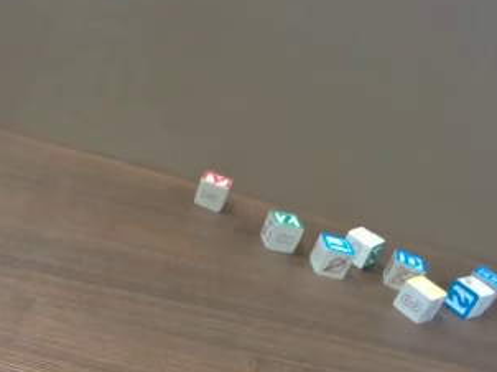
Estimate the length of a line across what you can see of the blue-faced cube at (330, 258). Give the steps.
Physical span ~ 4.3 cm
Opposite edges: (323, 276), (341, 235)
Span in the image = sqrt((341 - 323)**2 + (276 - 235)**2) = 45 px
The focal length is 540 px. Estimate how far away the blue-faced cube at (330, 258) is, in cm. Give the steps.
Depth = focal length * physical span / span in the image = 540 * 4.3 / 45 = 51.6 cm
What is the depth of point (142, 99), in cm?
58.8
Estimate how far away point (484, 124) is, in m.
0.581
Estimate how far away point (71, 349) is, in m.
0.344
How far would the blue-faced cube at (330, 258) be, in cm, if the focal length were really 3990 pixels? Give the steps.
Depth = focal length * physical span / span in the image = 3990 * 4.3 / 45 = 381.3 cm
